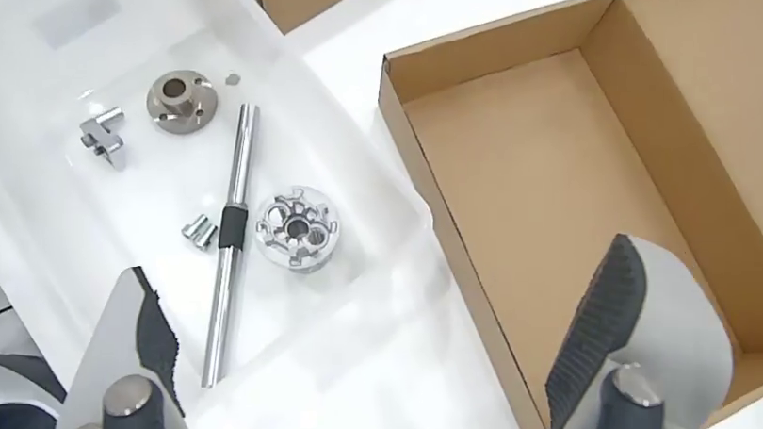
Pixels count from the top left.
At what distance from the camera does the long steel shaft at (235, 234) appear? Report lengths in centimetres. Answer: Its depth is about 34.0 centimetres.
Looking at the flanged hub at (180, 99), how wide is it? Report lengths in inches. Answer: Probably around 2.0 inches.
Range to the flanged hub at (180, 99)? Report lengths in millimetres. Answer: Its depth is about 357 millimetres.
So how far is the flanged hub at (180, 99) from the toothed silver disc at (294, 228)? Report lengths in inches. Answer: Around 5.5 inches, point to point.
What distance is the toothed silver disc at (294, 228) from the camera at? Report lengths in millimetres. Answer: It's roughly 344 millimetres from the lens.
